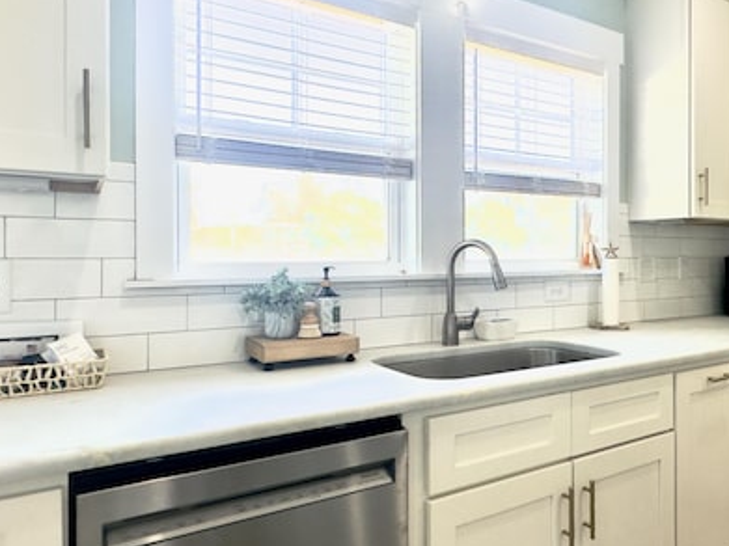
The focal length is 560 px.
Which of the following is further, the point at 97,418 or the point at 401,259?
the point at 401,259

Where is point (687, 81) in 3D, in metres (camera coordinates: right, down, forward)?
(1.36, -0.81, 2.18)

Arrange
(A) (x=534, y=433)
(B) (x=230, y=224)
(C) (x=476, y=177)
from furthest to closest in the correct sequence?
(C) (x=476, y=177) → (B) (x=230, y=224) → (A) (x=534, y=433)

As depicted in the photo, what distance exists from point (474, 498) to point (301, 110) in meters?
1.25

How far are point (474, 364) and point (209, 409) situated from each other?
1014 mm

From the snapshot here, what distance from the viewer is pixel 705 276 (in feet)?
8.81

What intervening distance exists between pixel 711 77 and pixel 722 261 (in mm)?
1048

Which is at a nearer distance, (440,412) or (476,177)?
(440,412)

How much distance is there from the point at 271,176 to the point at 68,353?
0.75m

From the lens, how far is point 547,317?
223 cm

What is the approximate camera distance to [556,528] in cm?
147

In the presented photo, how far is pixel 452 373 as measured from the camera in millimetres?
1916

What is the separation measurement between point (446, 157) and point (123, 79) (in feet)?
3.38

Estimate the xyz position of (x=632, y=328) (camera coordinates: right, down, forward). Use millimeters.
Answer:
(1147, 239, 2259)

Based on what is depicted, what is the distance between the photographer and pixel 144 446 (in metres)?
1.02

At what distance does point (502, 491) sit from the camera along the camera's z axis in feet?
4.57

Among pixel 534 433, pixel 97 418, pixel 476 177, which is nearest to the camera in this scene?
pixel 97 418

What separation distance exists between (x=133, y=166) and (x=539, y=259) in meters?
1.54

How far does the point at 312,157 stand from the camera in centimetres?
183

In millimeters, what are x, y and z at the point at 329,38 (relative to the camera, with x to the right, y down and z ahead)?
(-107, -773, 1852)

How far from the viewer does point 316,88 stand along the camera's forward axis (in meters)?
1.84

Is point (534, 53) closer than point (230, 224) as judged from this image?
No

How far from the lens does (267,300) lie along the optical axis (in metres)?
1.63
